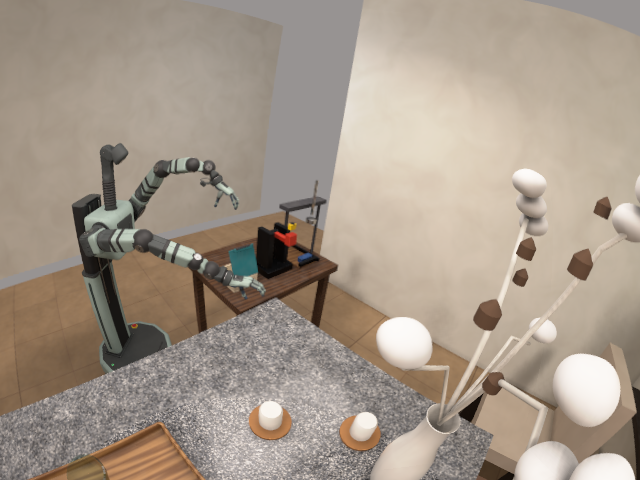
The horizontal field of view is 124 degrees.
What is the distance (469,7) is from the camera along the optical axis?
151.5 centimetres

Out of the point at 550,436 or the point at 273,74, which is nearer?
the point at 550,436

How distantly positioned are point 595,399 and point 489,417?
154.3 centimetres

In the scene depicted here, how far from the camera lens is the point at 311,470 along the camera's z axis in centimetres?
61.2

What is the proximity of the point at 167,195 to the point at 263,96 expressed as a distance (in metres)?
1.909

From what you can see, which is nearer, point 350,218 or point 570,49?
point 570,49

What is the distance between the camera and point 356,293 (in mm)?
2903

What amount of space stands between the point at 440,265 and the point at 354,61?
1.901 m

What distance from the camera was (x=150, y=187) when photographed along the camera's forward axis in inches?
51.29

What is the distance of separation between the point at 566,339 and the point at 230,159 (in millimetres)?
4284

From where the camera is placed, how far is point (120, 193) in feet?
9.315

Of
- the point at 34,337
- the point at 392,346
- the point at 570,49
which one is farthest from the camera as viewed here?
the point at 34,337

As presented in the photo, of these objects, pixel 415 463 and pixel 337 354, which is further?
pixel 337 354

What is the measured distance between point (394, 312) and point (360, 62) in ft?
7.493

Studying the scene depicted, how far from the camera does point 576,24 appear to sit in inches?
41.62

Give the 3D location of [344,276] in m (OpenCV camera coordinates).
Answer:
(0.246, 0.367, 2.954)

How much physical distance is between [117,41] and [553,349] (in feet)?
16.013

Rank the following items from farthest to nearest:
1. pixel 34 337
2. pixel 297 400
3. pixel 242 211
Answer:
1. pixel 242 211
2. pixel 34 337
3. pixel 297 400

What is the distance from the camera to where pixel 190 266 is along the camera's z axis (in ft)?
3.441

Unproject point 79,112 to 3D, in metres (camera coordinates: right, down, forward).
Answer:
(-2.433, -1.290, 2.103)

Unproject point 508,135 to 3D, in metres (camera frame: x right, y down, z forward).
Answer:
(1.298, -0.719, 1.666)

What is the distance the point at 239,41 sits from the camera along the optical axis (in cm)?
312.9

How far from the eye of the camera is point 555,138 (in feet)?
4.747
